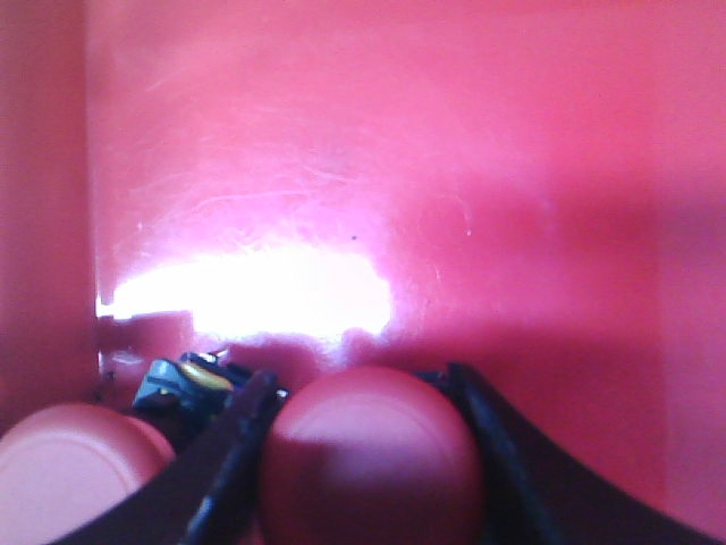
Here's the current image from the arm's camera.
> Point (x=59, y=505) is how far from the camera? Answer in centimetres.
9.5cm
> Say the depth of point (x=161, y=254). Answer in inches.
7.0in
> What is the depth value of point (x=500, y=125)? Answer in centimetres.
16.5cm
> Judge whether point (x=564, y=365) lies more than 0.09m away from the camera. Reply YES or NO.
YES
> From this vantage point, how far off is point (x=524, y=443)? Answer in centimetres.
8.3cm
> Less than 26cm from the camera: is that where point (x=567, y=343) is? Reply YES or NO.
YES
